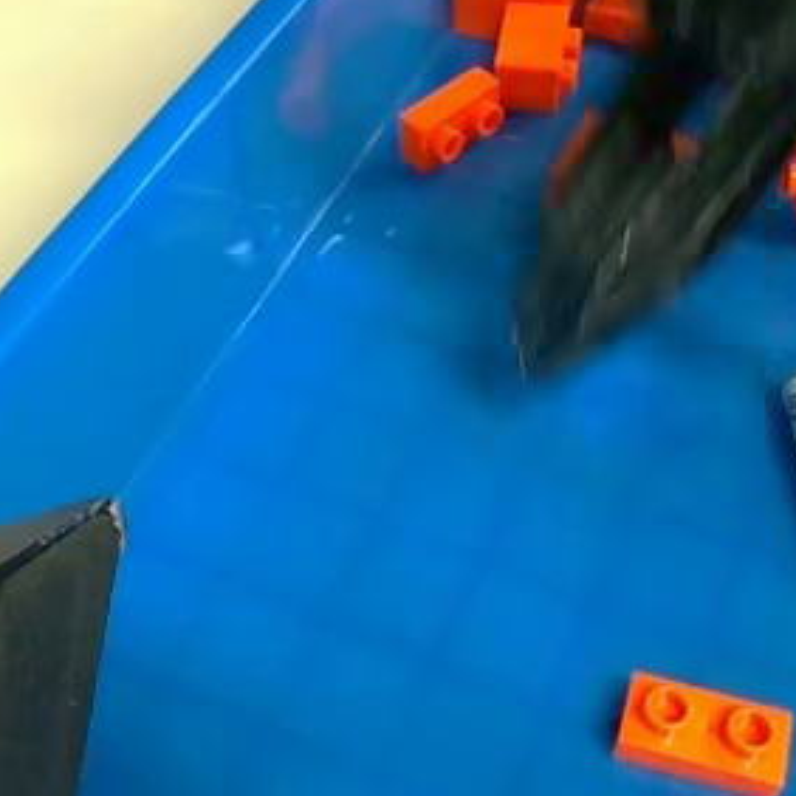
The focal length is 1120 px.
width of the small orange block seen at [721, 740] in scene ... 0.6 in
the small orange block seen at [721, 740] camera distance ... 7.7 in
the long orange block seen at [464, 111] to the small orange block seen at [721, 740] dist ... 6.7 in
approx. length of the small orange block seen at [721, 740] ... 1.1 in
